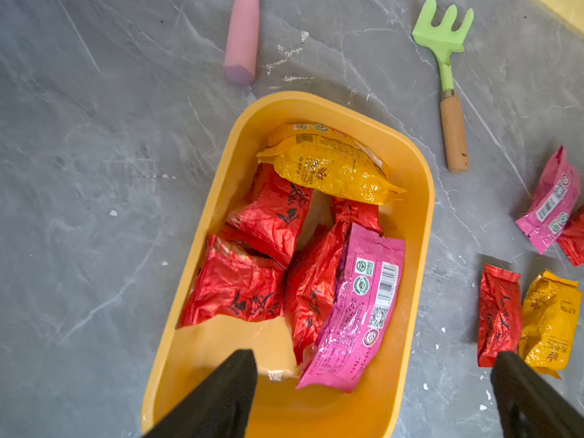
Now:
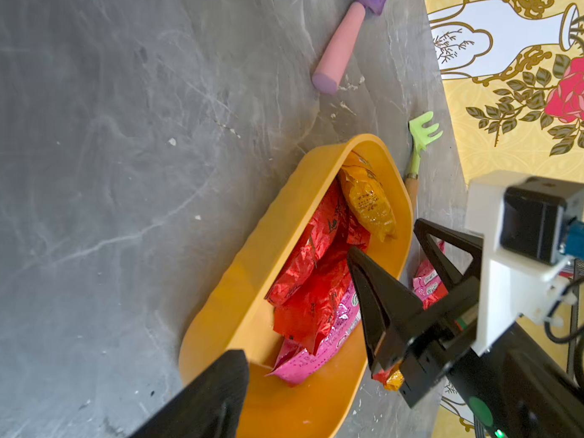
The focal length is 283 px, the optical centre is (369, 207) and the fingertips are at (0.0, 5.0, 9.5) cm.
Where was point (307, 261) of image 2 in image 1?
[243, 270]
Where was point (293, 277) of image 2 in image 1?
[225, 292]
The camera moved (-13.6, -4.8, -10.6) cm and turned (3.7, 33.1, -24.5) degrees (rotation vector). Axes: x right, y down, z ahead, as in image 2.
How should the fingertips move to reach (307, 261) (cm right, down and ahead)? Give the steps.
Match in image 1: (243, 270)
Lens distortion: small
With the camera's turn undone = (243, 270) rotated by (-3.7, -33.1, 24.5) degrees = (-108, 188)
Disparity in x = -108 − 307 = -415 px
Pixels from centre = -108 − 369 = -477 px
Depth = (focal length × move right − pixels from centre × move ahead) ÷ disparity = (283 × (-13.6) − (-477) × (-10.6)) ÷ (-415) = (-3848.8 − 5056.2) ÷ (-415) = -8905 ÷ (-415) = 21.5 cm
Right of the camera ≈ -4.7 cm
Down from the camera ≈ 3.9 cm
Offset = (right, down, depth) − fingertips = (-4.7, 3.9, 21.5) − (0.0, 5.0, 9.5) = (-4.7, -1.1, 12.0) cm
Would closing now pinch that exact spot? no
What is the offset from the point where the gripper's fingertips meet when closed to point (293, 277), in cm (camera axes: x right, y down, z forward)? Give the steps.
Match in image 1: (225, 292)
Lens distortion: small
With the camera's turn undone = (225, 292) rotated by (-3.7, -33.1, 24.5) degrees = (-193, 210)
Disparity in x = -193 − 293 = -486 px
Pixels from centre = -193 − 369 = -562 px
Depth = (focal length × move right − pixels from centre × move ahead) ÷ disparity = (283 × (-13.6) − (-562) × (-10.6)) ÷ (-486) = (-3848.8 − 5957.2) ÷ (-486) = -9806 ÷ (-486) = 20.2 cm
Right of the camera ≈ -5.4 cm
Down from the camera ≈ 4.7 cm
Offset = (right, down, depth) − fingertips = (-5.4, 4.7, 20.2) − (0.0, 5.0, 9.5) = (-5.4, -0.3, 10.7) cm
Would closing now pinch that exact spot? no
